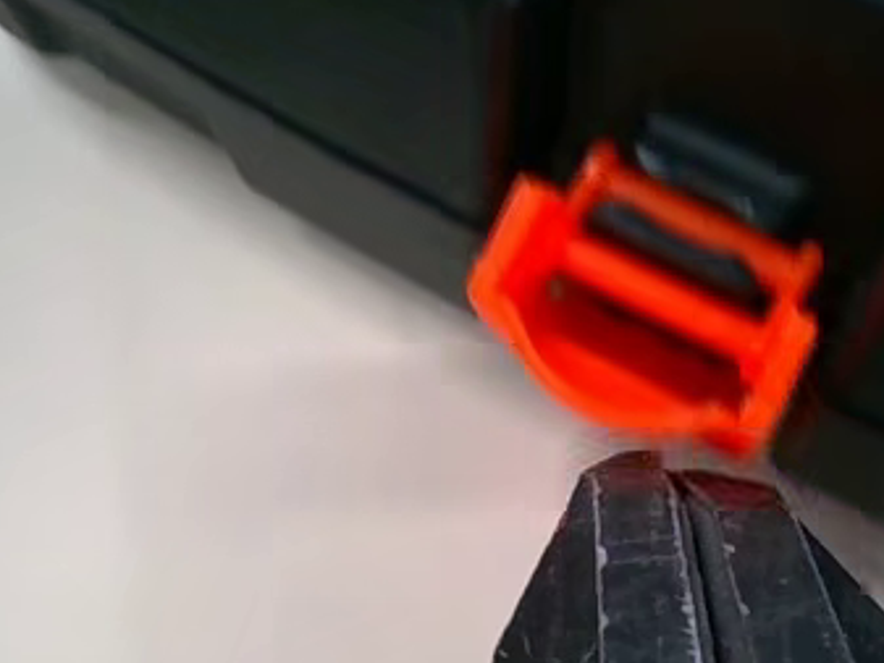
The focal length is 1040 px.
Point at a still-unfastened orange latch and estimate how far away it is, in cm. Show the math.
Location: (646, 302)
Opposite edges: (492, 231), (799, 380)
Size in the image = √((799 - 492)² + (380 - 231)²) = 341 px
Real size ≈ 2.9 cm
Depth = focal length × real size / size in the image = 1040 × 2.9 / 341 = 8.8 cm
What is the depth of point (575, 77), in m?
0.09
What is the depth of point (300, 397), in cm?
12.2
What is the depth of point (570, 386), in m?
0.09
